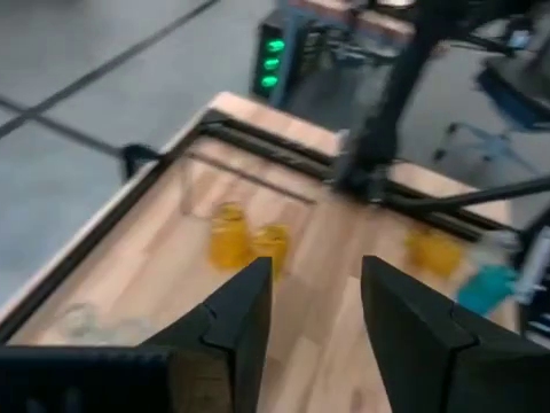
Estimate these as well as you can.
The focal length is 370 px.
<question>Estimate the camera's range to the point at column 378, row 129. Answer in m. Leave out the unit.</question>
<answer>0.682</answer>
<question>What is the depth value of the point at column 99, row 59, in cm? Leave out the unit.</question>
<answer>255.5</answer>
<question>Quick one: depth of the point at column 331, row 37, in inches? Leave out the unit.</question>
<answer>101.6</answer>
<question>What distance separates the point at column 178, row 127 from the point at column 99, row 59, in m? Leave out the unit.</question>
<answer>0.897</answer>
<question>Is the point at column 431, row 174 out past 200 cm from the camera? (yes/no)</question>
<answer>No.</answer>
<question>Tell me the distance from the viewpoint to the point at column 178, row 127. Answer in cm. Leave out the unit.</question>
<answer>220.8</answer>
